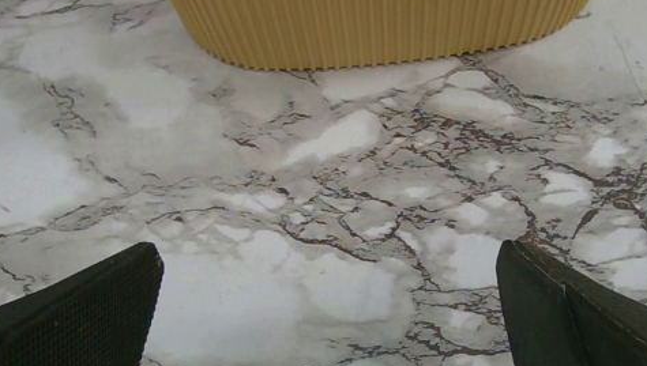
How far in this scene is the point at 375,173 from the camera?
22.8cm

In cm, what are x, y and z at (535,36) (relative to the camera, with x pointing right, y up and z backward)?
(9.2, 6.3, -25.0)

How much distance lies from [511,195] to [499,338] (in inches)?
2.14

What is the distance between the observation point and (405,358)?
0.192 m

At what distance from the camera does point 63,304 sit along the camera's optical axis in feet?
0.338

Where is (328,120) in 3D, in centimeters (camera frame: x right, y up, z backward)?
(0.3, 2.6, -24.4)

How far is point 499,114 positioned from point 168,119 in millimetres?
138

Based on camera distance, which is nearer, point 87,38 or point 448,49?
point 448,49

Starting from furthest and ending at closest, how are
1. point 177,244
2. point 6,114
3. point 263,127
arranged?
point 6,114, point 263,127, point 177,244

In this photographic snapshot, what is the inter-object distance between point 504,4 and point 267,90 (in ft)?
0.341

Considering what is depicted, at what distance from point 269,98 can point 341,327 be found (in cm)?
10.4

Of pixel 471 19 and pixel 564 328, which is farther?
pixel 471 19

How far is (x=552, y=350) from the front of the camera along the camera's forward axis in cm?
11.1

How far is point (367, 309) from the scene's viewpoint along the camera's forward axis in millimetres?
202

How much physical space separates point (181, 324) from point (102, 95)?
116mm

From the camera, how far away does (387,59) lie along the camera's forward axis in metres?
0.250

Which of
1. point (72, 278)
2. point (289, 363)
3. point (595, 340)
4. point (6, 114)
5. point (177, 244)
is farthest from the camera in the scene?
point (6, 114)

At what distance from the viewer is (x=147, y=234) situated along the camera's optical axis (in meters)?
0.227

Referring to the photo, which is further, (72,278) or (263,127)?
(263,127)

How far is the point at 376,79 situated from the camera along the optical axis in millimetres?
252

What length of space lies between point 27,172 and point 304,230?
4.73 inches

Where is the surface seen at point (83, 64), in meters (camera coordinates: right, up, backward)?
(-0.110, 0.054, -0.277)

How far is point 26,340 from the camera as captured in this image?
0.297 feet
